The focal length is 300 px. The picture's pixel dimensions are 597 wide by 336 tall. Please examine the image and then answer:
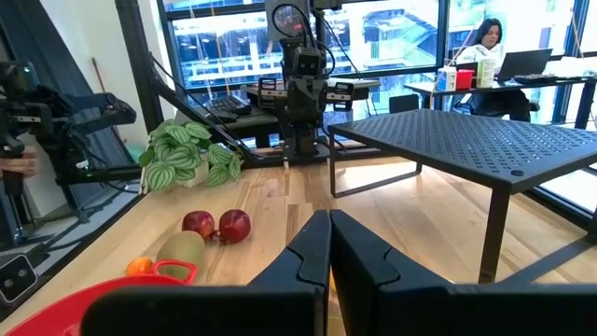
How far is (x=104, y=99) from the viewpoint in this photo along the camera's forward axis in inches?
34.78

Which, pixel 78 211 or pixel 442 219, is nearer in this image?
pixel 442 219

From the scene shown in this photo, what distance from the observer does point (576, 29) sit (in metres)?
3.266

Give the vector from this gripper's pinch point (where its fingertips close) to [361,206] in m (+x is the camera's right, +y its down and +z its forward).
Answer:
(0.087, 0.047, 0.417)

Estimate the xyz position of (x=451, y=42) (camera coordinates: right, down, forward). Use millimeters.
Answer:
(1668, -1444, 3443)

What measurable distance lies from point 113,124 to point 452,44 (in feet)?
11.955

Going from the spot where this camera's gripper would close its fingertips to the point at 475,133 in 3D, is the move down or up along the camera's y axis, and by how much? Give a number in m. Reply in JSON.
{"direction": "up", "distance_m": 0.067}

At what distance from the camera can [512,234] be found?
0.411 metres

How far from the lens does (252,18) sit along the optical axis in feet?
11.268

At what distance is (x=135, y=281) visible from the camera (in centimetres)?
28.7

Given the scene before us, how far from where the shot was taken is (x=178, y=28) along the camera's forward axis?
347.9cm

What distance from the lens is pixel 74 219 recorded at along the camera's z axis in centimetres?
59.7

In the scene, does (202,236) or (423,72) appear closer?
(202,236)

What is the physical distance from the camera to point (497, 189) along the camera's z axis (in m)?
0.264

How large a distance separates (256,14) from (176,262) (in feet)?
11.996

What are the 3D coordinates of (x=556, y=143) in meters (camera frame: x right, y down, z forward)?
(0.282, -0.029, 0.337)

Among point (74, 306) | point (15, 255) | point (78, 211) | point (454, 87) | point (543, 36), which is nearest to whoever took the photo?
point (74, 306)

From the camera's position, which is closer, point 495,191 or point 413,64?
point 495,191

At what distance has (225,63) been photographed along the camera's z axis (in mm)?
3583

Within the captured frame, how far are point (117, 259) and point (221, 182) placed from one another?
0.865ft

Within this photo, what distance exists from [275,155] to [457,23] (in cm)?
353.9

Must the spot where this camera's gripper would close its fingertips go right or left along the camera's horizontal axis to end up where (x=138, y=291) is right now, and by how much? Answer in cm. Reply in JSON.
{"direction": "left", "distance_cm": 3.0}

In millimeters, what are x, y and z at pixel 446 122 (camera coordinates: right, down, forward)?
(222, -73, 475)

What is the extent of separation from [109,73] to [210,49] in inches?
43.11

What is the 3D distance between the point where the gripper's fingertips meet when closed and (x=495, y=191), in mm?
223

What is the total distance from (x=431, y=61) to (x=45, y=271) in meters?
3.867

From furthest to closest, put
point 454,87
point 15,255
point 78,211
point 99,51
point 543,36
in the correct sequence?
point 543,36 → point 99,51 → point 454,87 → point 78,211 → point 15,255
